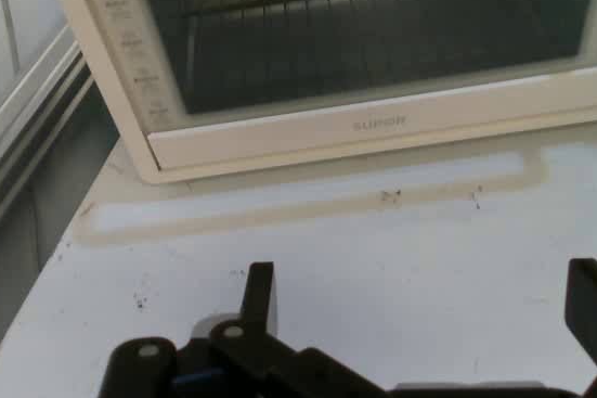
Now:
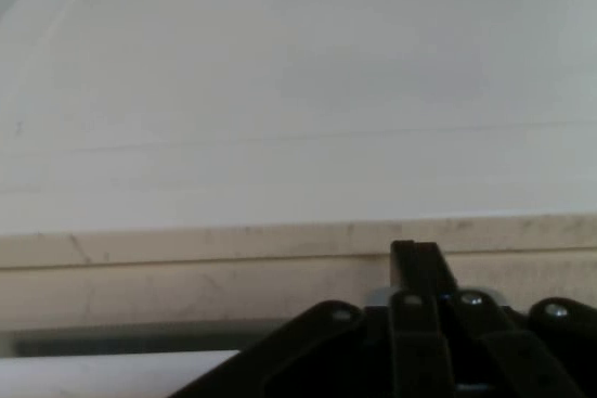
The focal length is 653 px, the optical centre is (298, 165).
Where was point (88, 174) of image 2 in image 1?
out of view
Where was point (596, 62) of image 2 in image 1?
out of view
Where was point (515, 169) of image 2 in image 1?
out of view
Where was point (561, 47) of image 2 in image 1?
out of view
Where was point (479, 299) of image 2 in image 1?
on the gripper
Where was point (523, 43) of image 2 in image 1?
out of view
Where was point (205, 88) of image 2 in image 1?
out of view
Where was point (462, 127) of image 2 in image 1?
out of view
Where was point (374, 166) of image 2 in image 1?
out of view
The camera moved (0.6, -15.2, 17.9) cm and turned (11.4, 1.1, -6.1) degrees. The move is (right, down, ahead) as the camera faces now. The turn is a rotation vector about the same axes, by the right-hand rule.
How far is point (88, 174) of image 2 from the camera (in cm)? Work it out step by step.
Match in image 1: out of view, so can't triangulate
Estimated depth ≈ 25.9 cm
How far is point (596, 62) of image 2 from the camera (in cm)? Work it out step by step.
Match in image 1: out of view, so can't triangulate
Estimated depth ≈ 32.0 cm
